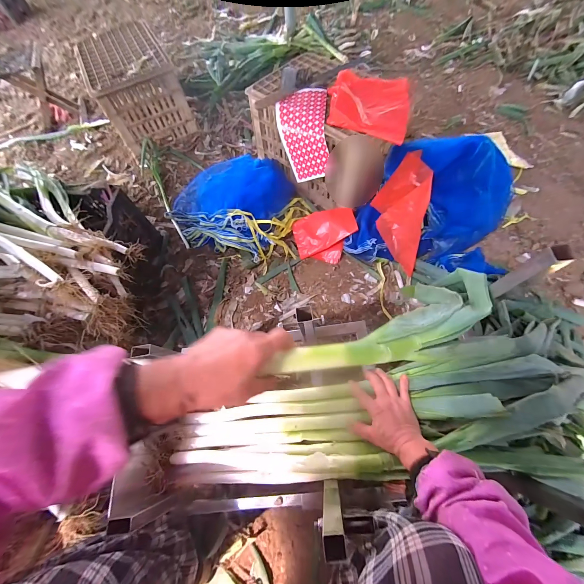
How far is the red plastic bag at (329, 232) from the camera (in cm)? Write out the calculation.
Edge pixels: (292, 229), (358, 229)
Physical span ≈ 23.6 cm
Span in pixels = 358 − 292 = 66 px
Focal length ≈ 260 px
Depth = focal length × physical span ÷ span in pixels = 260 × 23.6 ÷ 66 = 93.0 cm
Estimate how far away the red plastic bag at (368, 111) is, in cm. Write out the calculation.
Edge pixels: (327, 93), (410, 106)
Physical span ≈ 25.4 cm
Span in pixels = √((410 − 327)² + (106 − 93)²) = 84 px
Depth = focal length × physical span ÷ span in pixels = 260 × 25.4 ÷ 84 = 78.6 cm
